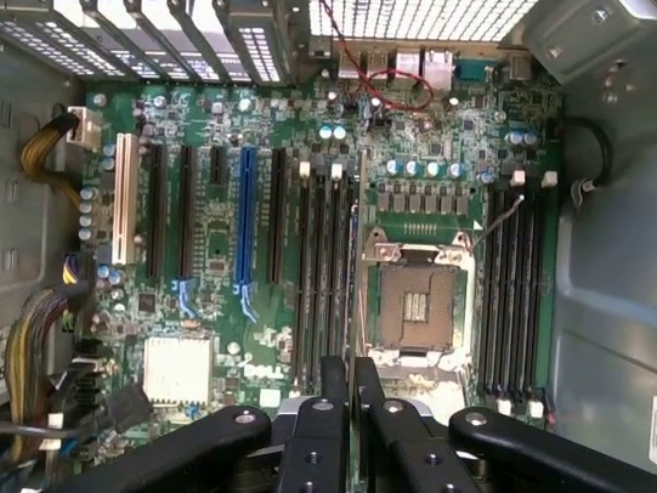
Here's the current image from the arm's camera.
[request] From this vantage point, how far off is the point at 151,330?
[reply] 32.5 centimetres.
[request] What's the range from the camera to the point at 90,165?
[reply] 31.9 centimetres.
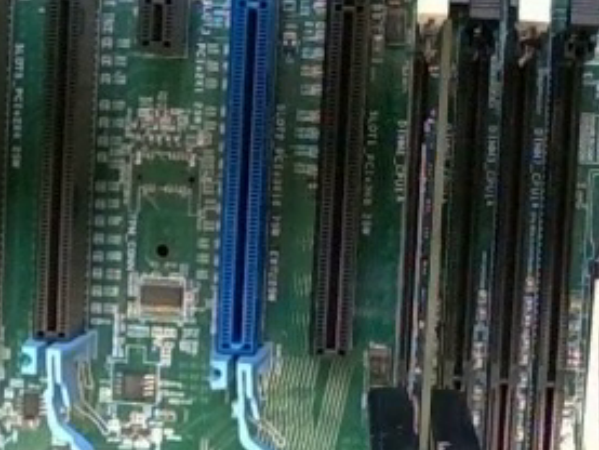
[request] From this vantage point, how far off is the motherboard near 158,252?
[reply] 19.7 centimetres.
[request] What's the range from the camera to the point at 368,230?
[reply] 19.2 centimetres.
